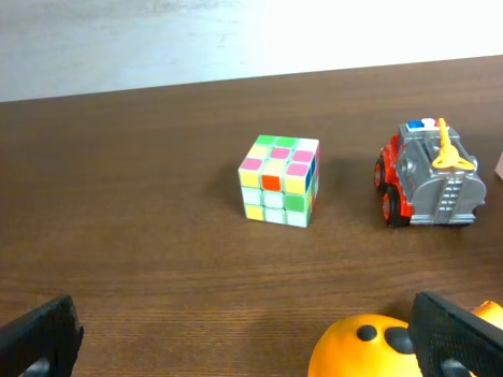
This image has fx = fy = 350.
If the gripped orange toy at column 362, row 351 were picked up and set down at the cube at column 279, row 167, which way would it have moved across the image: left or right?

left

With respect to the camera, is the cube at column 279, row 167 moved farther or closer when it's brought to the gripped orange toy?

closer

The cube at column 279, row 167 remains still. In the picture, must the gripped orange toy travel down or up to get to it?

up

